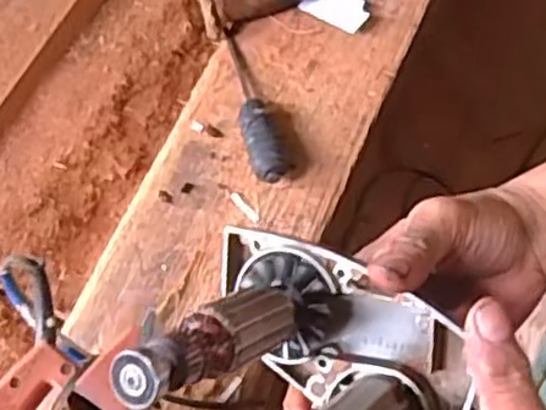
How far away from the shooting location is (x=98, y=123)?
1021 mm

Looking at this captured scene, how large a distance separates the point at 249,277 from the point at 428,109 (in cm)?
134.8

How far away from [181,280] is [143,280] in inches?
1.55

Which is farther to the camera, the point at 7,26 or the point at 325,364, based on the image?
the point at 7,26

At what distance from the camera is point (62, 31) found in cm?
104.7

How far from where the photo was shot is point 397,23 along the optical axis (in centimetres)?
87.8

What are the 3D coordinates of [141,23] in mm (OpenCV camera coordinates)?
(-176, -243, 1080)

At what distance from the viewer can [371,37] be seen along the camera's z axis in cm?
87.3

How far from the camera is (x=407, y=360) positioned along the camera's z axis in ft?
1.208

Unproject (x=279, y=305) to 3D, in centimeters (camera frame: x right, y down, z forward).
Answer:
(0.3, 4.5, 34.9)

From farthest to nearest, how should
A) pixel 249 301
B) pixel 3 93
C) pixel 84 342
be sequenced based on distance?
pixel 3 93
pixel 84 342
pixel 249 301

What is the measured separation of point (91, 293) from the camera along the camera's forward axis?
80.0 centimetres

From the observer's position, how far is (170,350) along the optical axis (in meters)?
0.293

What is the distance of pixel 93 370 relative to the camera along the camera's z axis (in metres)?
0.645

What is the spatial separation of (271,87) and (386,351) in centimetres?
54.0

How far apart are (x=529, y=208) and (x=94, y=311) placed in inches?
19.73

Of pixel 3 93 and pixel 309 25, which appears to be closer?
pixel 309 25

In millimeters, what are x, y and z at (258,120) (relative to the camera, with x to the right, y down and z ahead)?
(-14, -86, 806)

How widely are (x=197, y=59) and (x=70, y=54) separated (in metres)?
0.167

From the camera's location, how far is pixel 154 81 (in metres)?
1.063

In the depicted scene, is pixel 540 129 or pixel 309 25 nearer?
pixel 309 25

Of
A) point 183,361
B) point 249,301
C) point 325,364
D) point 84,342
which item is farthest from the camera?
point 84,342

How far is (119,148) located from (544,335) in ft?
1.975
